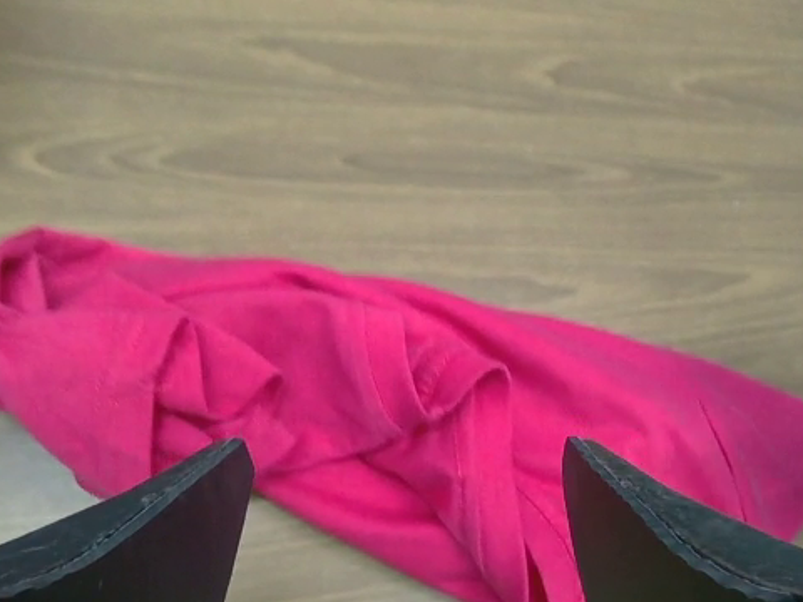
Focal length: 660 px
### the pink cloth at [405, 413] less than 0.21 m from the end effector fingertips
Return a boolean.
True

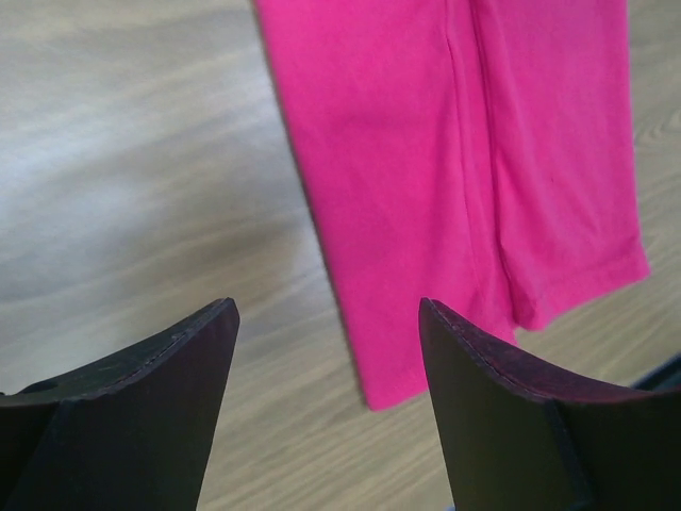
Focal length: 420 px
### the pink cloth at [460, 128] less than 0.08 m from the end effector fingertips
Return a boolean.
False

